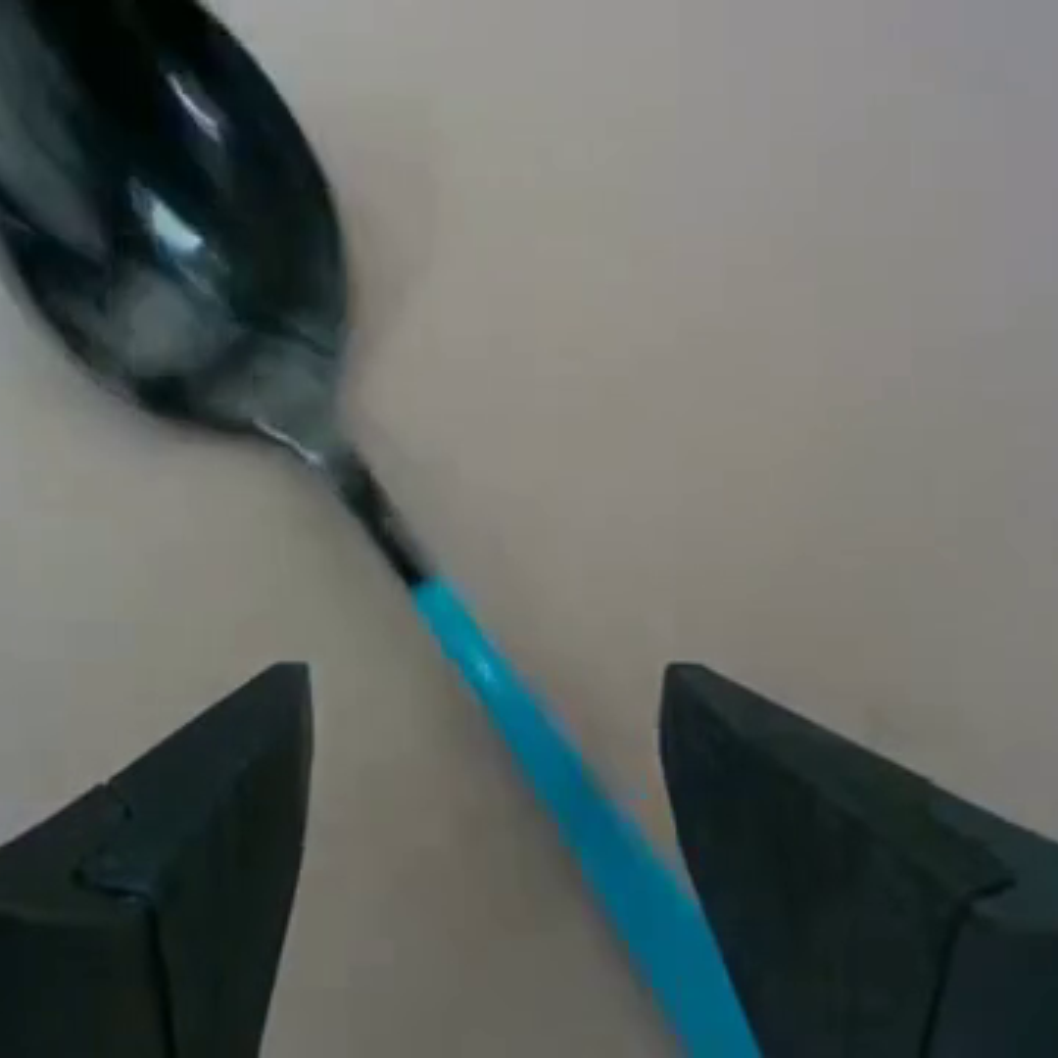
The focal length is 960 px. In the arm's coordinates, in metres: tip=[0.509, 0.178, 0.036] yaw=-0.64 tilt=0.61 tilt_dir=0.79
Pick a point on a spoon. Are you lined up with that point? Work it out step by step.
Spoon: pixel (333, 468)
Where the gripper would land if lowered straight down: (461, 717)
Error right in the image: about -0.019 m
Error up in the image: about 0.033 m
Image right, in the arm's axes = (cos(yaw), sin(yaw)) = (cos(-0.64), sin(-0.64)) = (0.802, -0.597)
Image up, in the arm's axes = (-sin(yaw), cos(yaw)) = (0.597, 0.802)
Move = error right * image right + error up * image up = -0.019 * (0.802, -0.597) + 0.033 * (0.597, 0.802) = (0.004, 0.038) m
New position = tip + move = (0.509, 0.178) + (0.004, 0.038) = (0.513, 0.216) m
Distance to move = sqrt(0.004^2 + 0.038^2) = 0.038 m
Lined up (within 0.02 m)? 0.038 >= 0.02, so no
